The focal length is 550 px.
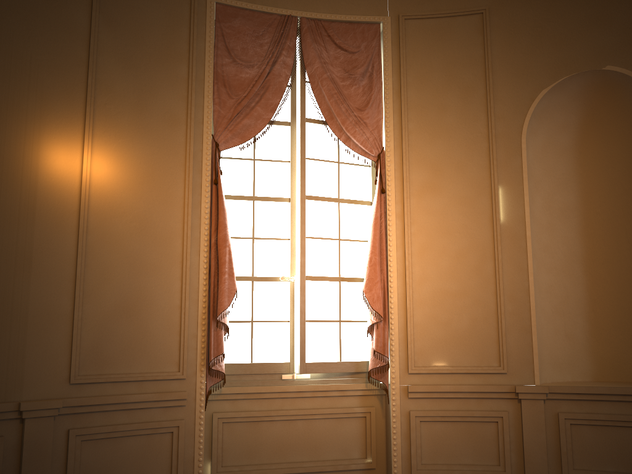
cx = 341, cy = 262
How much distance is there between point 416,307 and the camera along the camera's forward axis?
404 centimetres

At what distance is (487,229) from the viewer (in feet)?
13.3

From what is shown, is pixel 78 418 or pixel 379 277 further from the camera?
pixel 379 277

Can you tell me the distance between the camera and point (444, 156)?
13.7ft

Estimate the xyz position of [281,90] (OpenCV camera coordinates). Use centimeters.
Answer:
(-45, -131, 417)

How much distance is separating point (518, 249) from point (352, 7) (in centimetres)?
231

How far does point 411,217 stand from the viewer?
4.14 m

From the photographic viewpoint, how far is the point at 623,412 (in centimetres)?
363

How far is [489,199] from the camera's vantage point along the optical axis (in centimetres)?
409

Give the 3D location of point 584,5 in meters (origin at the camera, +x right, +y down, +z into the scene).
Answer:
(1.80, -1.91, 4.06)

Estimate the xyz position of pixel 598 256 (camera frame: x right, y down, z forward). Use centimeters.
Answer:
(198, -4, 422)

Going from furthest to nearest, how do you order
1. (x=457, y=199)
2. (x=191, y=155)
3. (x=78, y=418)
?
(x=457, y=199)
(x=191, y=155)
(x=78, y=418)

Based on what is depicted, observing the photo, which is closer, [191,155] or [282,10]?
[191,155]

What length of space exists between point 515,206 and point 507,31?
139 centimetres

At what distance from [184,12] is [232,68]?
0.51 m

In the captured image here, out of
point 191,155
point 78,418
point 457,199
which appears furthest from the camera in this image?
point 457,199

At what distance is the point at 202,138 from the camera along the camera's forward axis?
3.91 meters

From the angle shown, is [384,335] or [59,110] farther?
[384,335]

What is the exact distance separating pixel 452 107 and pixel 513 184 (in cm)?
77

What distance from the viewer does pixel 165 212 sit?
372 centimetres

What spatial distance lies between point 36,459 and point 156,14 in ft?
9.82

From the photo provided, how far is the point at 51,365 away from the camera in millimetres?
3226

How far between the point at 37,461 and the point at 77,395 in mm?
401
